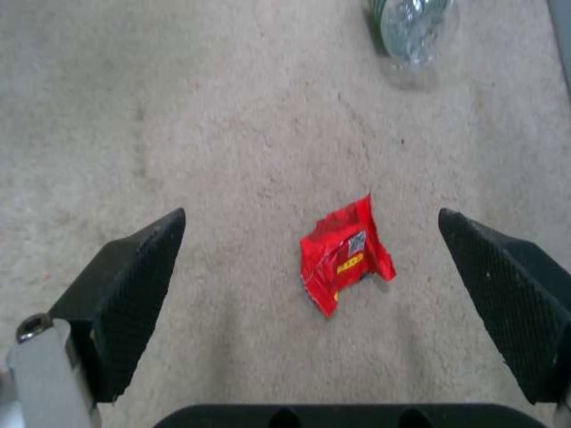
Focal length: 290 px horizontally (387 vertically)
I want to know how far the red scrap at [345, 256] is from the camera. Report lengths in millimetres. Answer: 185
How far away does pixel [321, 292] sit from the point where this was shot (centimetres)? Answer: 18
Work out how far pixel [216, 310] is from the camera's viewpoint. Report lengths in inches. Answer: 7
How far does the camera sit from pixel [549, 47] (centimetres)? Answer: 35
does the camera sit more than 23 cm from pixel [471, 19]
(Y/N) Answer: Y
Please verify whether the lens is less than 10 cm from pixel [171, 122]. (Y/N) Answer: N
